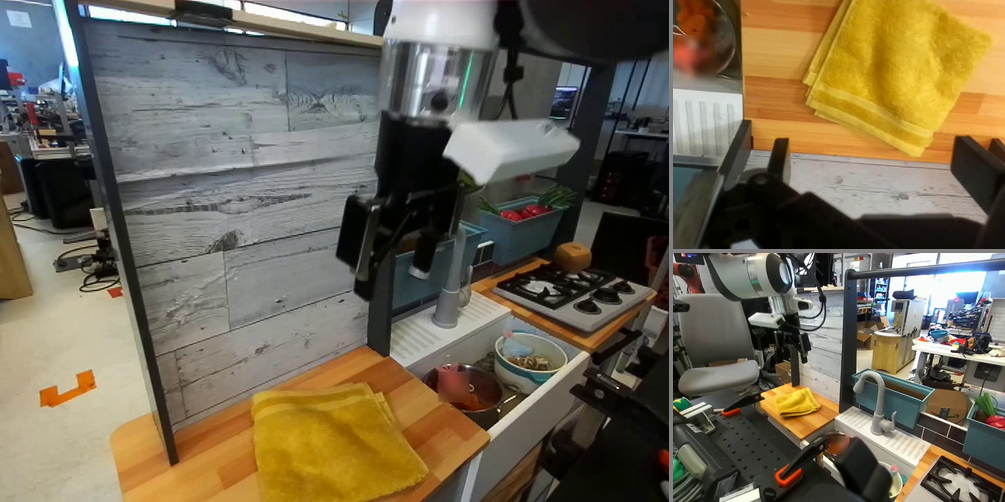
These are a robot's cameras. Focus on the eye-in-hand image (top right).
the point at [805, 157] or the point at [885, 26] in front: the point at [885, 26]
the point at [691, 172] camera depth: 14.6 inches
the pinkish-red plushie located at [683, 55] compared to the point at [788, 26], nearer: the point at [788, 26]
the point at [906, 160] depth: 16.8 inches
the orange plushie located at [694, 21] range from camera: 15.4 inches
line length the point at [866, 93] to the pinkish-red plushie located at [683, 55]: 10.1 inches
